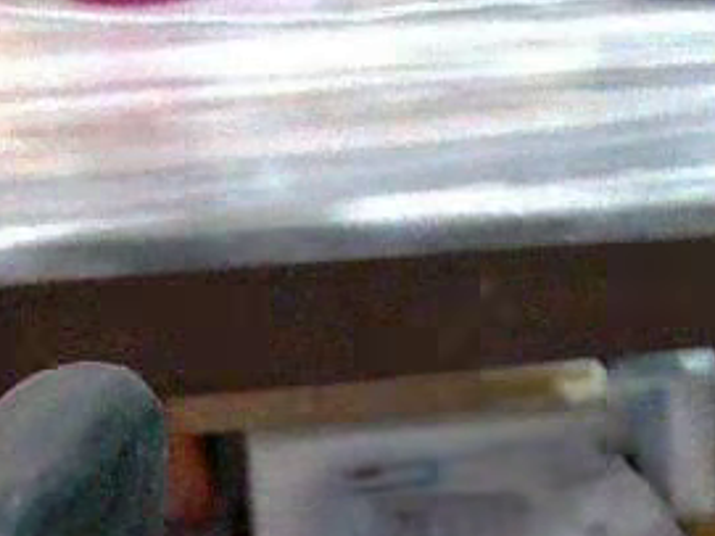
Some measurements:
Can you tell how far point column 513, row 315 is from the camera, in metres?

Approximately 0.455 metres

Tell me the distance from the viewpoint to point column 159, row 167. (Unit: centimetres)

Approximately 45.7 centimetres

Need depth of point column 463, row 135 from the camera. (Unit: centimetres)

Approximately 50.0 centimetres

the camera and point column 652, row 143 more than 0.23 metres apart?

Yes

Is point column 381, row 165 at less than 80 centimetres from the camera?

Yes

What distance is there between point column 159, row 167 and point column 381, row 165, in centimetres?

Approximately 9.1 centimetres

